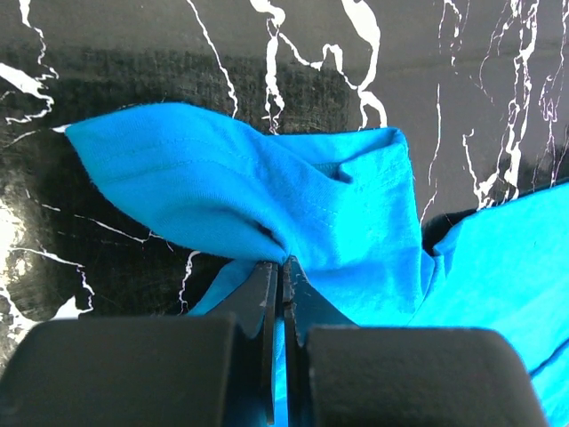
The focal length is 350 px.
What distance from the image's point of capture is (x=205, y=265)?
13.9 centimetres

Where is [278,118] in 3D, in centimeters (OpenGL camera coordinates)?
(-0.3, 3.9, -13.9)

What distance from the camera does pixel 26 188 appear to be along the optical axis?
103 millimetres

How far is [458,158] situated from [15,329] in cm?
22.4

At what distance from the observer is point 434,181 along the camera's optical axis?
0.200m

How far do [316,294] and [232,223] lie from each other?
0.044m

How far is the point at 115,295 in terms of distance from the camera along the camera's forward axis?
0.124 m

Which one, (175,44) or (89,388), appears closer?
(89,388)

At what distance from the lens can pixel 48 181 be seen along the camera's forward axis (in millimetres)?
105

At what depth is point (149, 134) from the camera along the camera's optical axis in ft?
0.351

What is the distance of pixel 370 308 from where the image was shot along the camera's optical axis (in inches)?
7.00

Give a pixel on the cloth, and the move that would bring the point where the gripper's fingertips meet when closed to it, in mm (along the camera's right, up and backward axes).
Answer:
(267, 196), offset (-5, 27, 15)

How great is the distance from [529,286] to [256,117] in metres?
0.283

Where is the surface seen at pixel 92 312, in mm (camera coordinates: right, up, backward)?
(-68, -34, -121)

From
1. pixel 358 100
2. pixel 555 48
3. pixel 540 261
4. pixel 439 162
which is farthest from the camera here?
pixel 540 261

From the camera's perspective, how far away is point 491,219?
0.774ft

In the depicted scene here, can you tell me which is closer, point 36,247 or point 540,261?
point 36,247

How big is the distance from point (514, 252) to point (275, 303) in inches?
9.83
